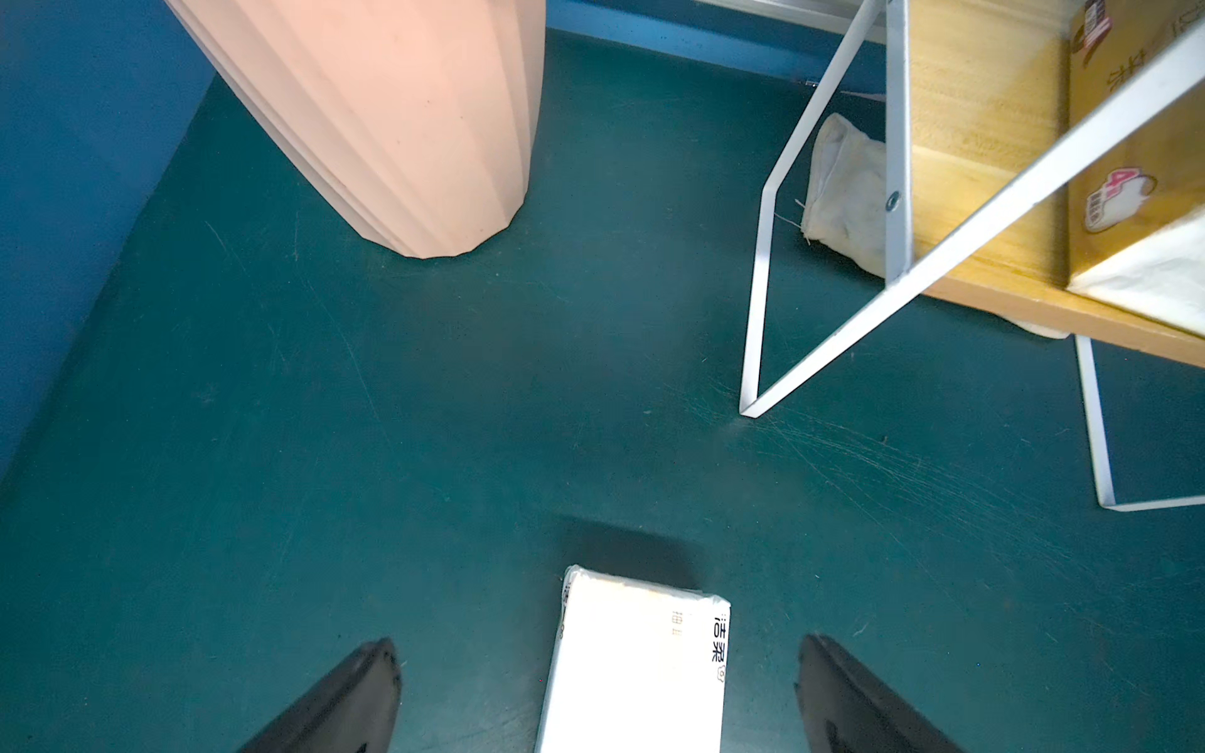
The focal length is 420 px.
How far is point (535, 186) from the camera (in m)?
0.337
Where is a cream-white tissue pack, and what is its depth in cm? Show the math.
Pixel: (633, 696)
Edges: (553, 658), (723, 687)
Apparent size = sqrt((723 - 553)^2 + (687 - 658)^2) = 172 px
Physical size ≈ 8.7 cm
Distance = focal length * physical size / apparent size = 420 * 8.7 / 172 = 21.2 cm
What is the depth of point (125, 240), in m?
0.294
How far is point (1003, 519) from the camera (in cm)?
29.9
